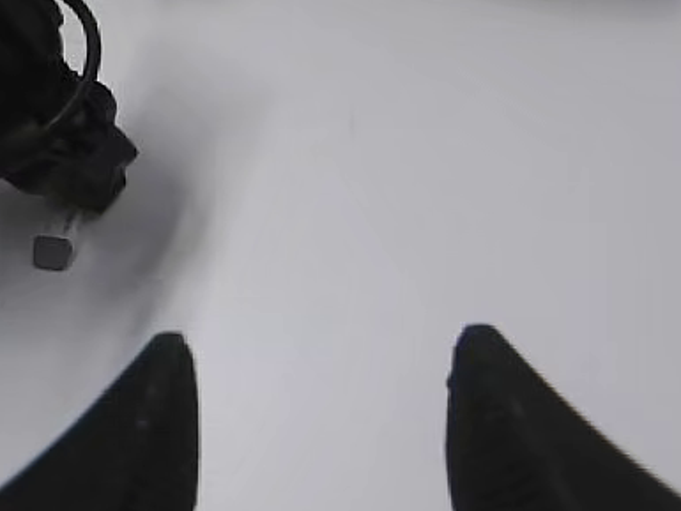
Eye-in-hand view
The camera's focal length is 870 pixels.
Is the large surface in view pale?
Yes, it's pale.
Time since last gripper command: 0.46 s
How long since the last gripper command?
The last gripper command was 0.46 s ago.
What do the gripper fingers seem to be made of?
Black plastic or rubber
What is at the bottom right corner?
A dark gripper finger
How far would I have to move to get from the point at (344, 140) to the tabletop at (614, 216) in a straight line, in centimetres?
13.1
